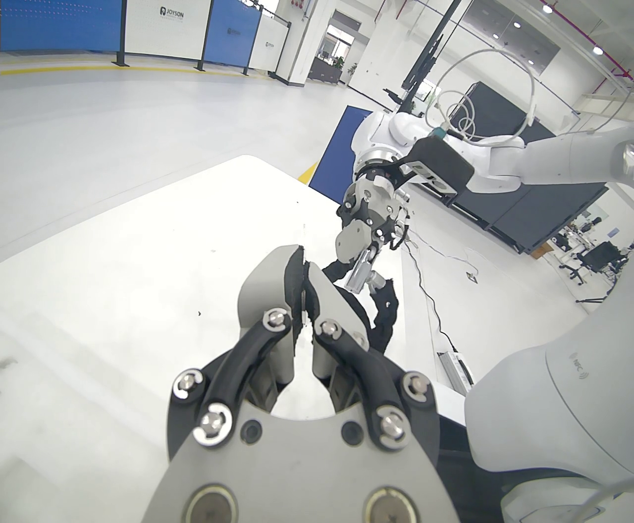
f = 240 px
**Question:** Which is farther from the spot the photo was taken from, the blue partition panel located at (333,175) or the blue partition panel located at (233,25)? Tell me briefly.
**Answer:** the blue partition panel located at (233,25)

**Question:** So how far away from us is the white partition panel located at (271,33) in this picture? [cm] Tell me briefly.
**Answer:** 442 cm.

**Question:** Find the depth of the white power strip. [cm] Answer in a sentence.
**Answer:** That's 125 cm.

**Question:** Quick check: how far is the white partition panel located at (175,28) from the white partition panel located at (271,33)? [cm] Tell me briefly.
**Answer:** 239 cm or so.

